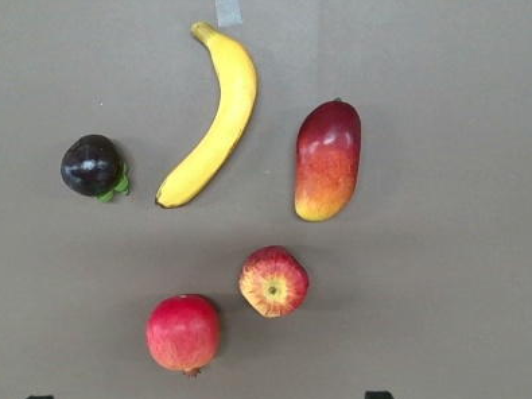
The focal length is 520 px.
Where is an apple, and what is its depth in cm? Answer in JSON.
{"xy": [274, 279], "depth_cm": 50.5}
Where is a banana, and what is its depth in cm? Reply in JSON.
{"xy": [193, 174], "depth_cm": 52.3}
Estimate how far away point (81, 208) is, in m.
0.566
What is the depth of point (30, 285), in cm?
58.4
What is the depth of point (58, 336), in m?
0.594
